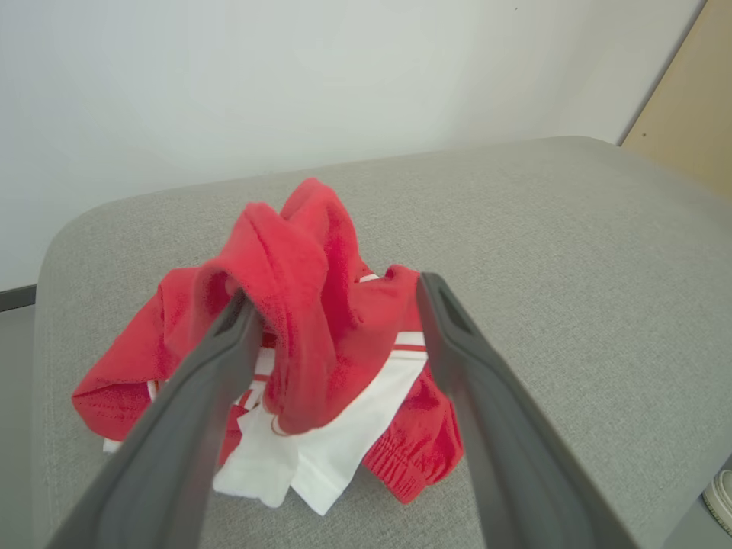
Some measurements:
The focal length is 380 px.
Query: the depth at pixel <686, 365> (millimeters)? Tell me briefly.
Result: It's 361 mm away.
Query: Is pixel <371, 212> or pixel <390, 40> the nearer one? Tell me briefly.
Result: Pixel <371, 212> is nearer.
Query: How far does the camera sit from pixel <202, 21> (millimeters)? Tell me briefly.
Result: Around 580 mm.
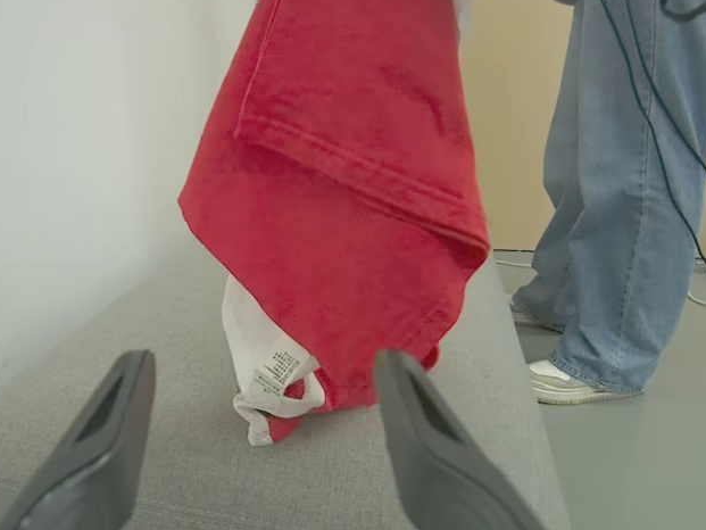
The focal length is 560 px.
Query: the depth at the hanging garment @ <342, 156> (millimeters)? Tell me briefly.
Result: It's 354 mm away.
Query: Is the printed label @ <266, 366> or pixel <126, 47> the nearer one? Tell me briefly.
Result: The printed label @ <266, 366> is nearer.
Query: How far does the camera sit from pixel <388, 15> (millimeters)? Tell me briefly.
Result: Around 342 mm.
